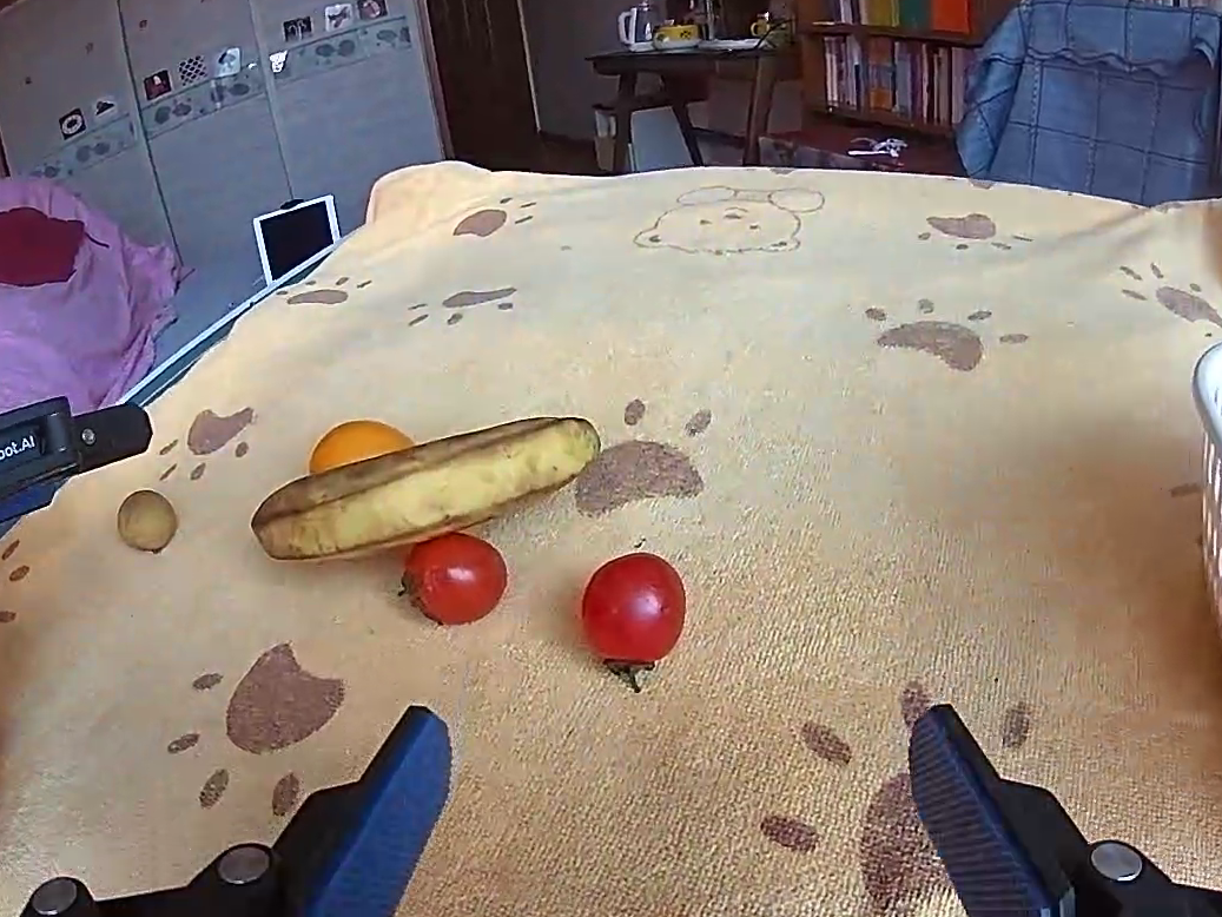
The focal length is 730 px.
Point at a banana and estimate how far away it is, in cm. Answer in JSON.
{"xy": [435, 487], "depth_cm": 19.1}
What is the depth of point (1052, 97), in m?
1.021
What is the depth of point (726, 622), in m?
0.201
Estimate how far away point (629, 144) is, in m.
2.897
